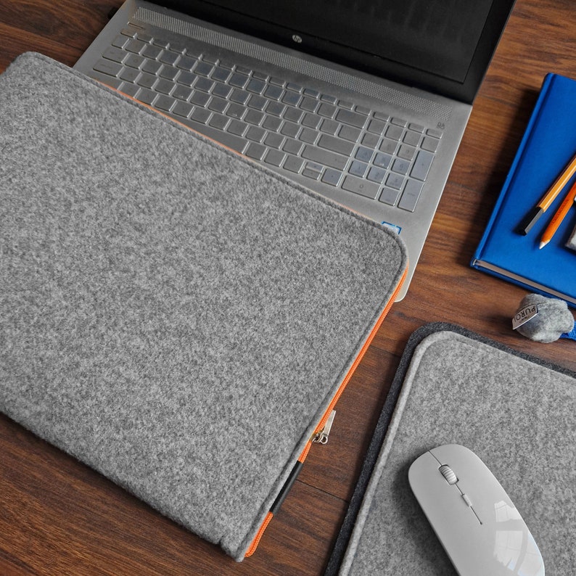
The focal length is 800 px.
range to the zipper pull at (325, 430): 64.6 cm
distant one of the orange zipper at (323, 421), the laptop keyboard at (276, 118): the laptop keyboard
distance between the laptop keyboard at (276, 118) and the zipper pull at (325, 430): 30.9 cm
